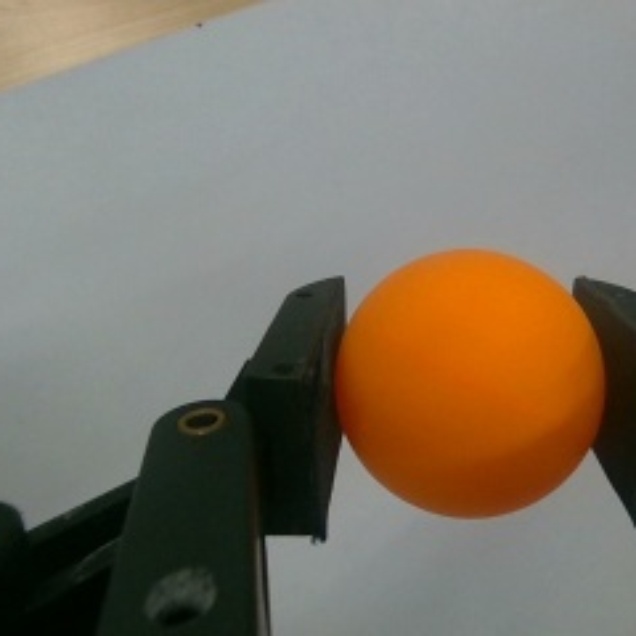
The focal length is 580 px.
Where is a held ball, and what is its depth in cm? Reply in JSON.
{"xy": [470, 382], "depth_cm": 8.0}
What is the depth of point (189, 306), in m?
0.239
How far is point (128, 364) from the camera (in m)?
0.223
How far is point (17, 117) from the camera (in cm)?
26.7
